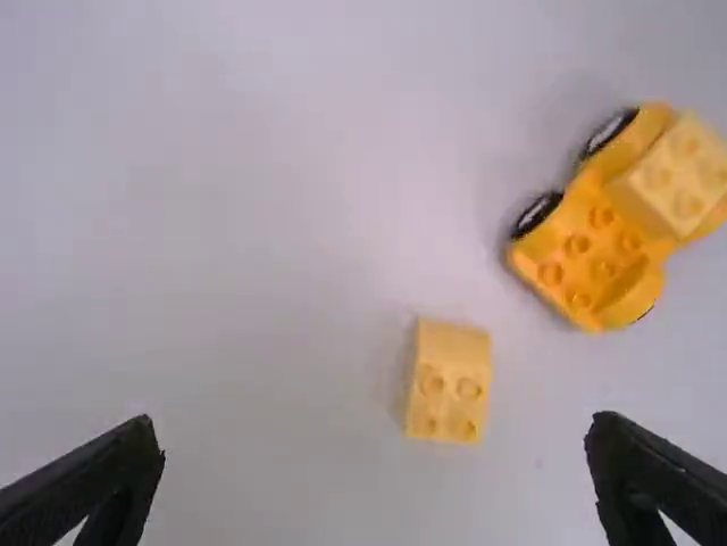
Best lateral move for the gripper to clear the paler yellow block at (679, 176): left.
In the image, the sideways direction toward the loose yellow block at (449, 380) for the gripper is right.
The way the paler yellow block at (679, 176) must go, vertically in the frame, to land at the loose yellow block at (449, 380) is down.
